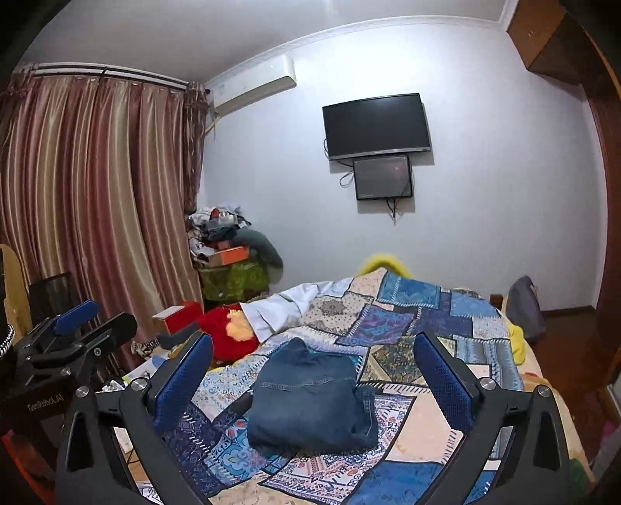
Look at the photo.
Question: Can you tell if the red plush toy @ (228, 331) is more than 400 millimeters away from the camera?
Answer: yes

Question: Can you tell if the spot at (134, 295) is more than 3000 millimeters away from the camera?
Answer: no

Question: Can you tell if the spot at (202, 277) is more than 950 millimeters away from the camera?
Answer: yes

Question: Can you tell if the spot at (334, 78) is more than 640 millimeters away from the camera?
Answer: yes

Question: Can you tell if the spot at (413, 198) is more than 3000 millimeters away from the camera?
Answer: no

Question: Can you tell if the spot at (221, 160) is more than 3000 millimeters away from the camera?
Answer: no

